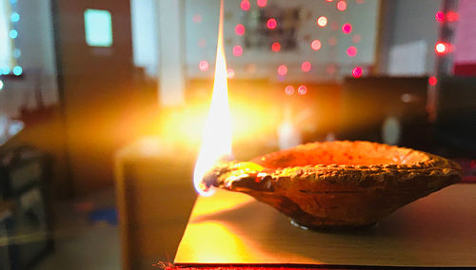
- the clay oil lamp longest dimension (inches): 3.3
